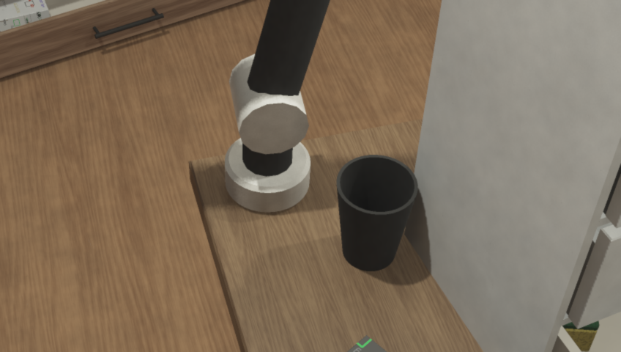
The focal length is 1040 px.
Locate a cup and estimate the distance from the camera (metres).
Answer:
[376, 193], 0.936 metres

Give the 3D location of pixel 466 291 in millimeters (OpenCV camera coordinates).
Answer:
(132, 98, 879)

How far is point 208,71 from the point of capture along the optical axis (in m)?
2.351

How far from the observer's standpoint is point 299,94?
2.996 feet

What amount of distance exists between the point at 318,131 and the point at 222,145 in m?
0.211

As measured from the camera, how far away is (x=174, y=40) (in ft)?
7.943

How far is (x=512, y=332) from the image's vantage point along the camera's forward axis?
2.692ft

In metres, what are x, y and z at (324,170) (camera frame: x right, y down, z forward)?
(0.013, -0.005, 1.020)

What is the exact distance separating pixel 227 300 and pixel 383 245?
0.489 ft

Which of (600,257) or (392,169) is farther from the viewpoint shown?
(392,169)

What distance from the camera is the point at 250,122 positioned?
89.6 cm

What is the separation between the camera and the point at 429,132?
0.855 metres

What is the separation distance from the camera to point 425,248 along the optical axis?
93.2 centimetres

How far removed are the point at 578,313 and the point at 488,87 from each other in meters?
0.174

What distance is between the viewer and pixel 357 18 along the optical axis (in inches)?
98.58

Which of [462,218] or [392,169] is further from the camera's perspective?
[392,169]

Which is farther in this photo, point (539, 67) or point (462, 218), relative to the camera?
point (462, 218)

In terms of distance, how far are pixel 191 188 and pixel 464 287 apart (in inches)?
50.49
